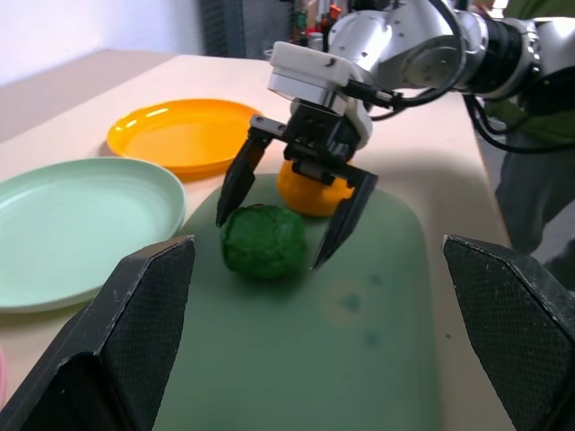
Depth of the spot at pixel [345, 84] from the viewer?
224 mm
Depth to the orange, please.
301 mm
